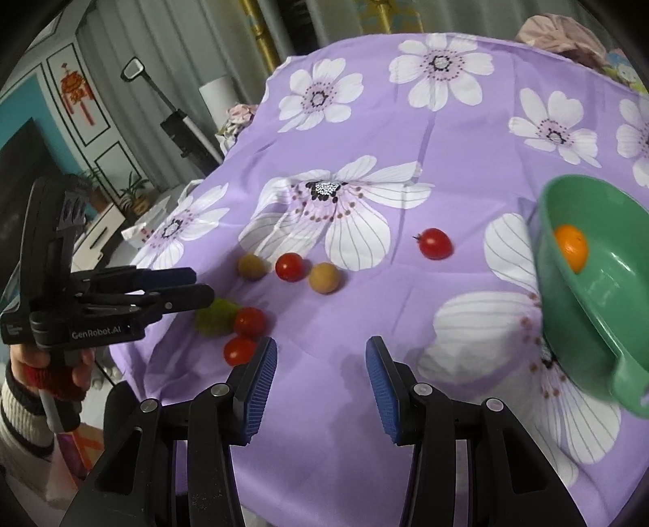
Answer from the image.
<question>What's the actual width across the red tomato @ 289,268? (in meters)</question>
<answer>approximately 0.028 meters</answer>
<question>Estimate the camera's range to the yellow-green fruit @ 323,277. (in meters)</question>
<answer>approximately 0.209 meters</answer>
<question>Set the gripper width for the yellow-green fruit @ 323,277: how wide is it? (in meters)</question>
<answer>approximately 0.027 meters</answer>
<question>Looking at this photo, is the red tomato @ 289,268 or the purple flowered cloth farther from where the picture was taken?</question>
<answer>the purple flowered cloth</answer>
